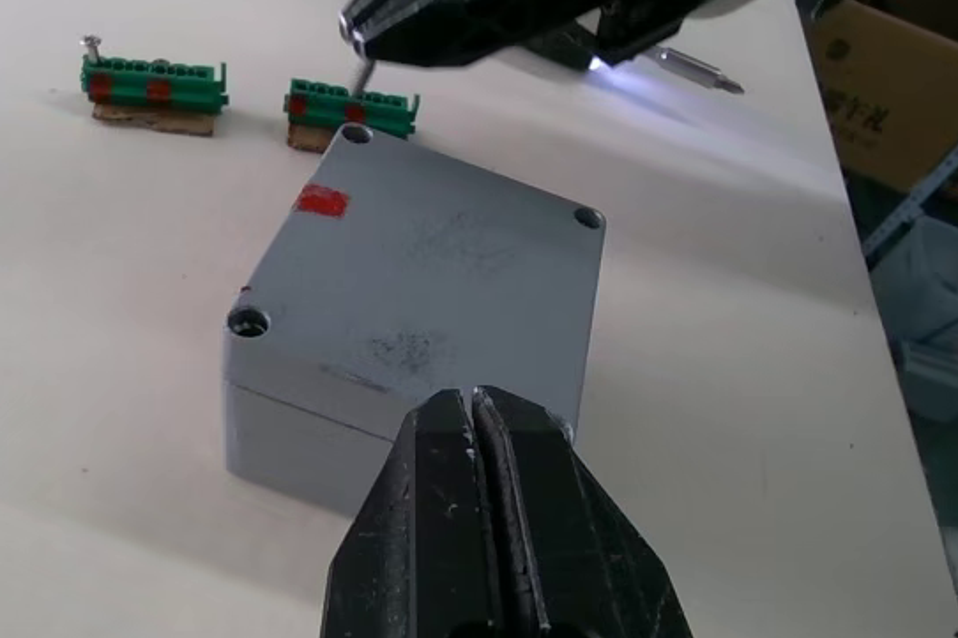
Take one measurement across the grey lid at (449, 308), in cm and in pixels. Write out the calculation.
Physical size ≈ 7.3 cm
Edge pixels: (271, 247), (585, 355)
Apparent size = √((585 − 271)² + (355 − 247)²) = 332 px
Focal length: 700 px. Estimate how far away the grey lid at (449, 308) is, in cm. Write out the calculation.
Distance from the camera = focal length × physical size / apparent size = 700 × 7.3 / 332 = 15.4 cm
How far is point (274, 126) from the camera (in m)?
0.270
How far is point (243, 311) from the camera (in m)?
0.142
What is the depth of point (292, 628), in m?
0.162
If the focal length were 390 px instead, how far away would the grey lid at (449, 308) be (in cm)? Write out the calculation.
Distance from the camera = focal length × physical size / apparent size = 390 × 7.3 / 332 = 8.6 cm
